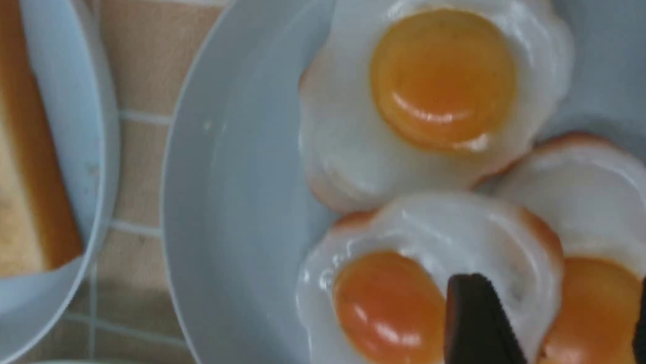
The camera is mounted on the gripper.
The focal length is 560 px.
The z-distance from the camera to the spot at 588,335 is 150 millimetres.
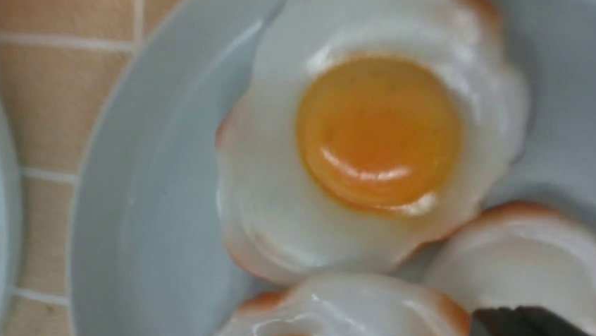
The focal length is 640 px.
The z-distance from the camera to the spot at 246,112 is 165 millimetres.
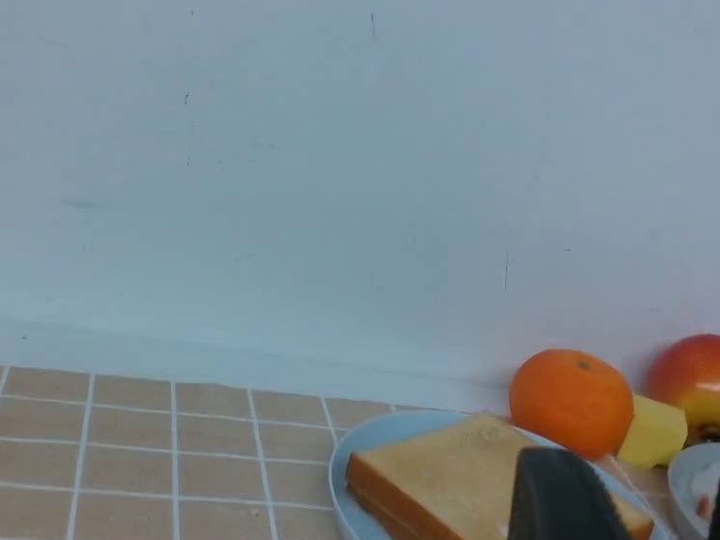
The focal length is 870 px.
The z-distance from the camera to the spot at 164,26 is 487 millimetres.
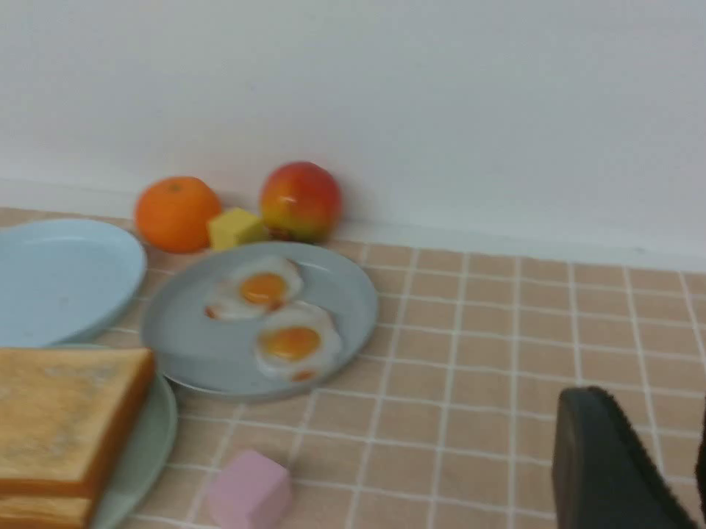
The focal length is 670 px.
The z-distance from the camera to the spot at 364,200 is 650 millimetres.
